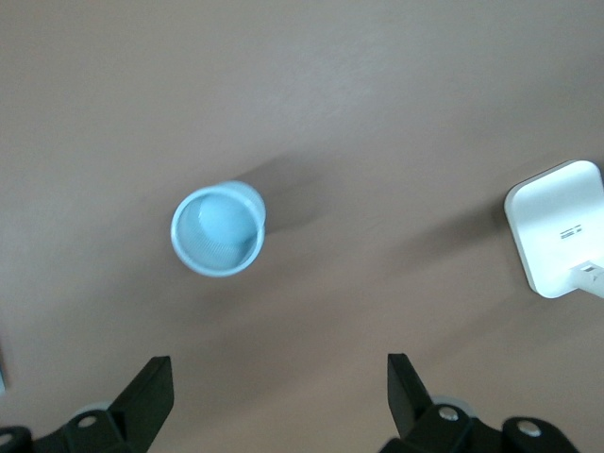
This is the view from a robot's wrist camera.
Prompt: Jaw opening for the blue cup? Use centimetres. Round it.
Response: 9 centimetres.

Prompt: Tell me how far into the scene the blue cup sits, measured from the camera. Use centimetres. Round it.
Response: 45 centimetres.

